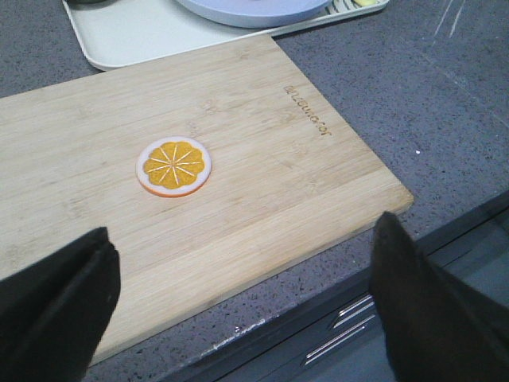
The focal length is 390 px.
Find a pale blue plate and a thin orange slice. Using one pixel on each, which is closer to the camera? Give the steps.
Pale blue plate: at (225, 15), depth ≈ 41.7 cm
Thin orange slice: at (173, 166), depth ≈ 30.3 cm
Compare the depths: 30.3 < 41.7
Closer to the camera: thin orange slice
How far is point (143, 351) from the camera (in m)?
0.24
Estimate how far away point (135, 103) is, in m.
0.34
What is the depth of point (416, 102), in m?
0.39
